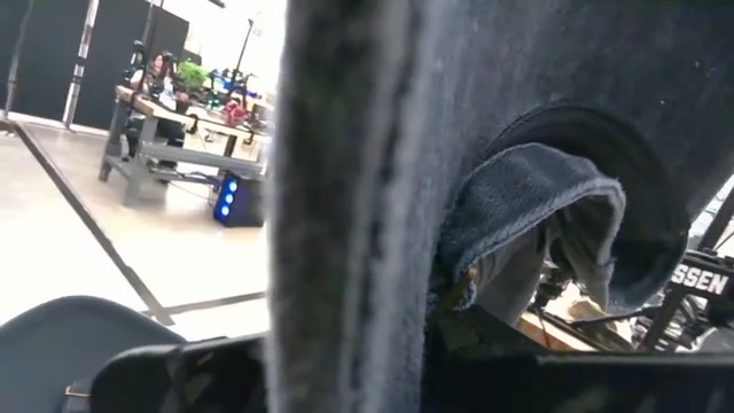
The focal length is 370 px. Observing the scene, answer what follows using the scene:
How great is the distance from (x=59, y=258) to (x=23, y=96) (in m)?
2.167

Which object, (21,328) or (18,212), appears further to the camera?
(18,212)

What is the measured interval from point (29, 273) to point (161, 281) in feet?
2.002

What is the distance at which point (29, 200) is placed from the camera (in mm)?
2518

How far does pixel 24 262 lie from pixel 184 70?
6.320 ft

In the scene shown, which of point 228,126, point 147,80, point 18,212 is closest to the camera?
point 18,212

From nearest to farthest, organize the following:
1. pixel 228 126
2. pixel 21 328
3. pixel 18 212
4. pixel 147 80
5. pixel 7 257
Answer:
pixel 21 328 < pixel 7 257 < pixel 18 212 < pixel 147 80 < pixel 228 126

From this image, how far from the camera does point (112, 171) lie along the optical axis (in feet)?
11.099

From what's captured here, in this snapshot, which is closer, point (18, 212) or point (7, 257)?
point (7, 257)

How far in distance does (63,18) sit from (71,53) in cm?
27.3

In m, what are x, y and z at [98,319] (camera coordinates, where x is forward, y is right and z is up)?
(0.311, -0.230, -0.093)

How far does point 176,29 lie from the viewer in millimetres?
3197

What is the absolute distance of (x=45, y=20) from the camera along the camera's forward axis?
3133 millimetres

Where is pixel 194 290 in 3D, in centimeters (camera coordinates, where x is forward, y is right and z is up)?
(229.6, -109.0, -50.1)

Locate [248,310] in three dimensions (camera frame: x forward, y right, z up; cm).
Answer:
(232.3, -76.3, -62.8)

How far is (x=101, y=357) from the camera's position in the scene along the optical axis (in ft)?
0.992

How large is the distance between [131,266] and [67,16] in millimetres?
2501

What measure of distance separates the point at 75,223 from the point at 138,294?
89.4 centimetres

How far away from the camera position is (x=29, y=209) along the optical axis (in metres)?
2.416

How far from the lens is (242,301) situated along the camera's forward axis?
2393mm

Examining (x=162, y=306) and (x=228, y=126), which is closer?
(x=162, y=306)

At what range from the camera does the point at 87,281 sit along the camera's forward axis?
2.002 m

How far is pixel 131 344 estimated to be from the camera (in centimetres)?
31.4
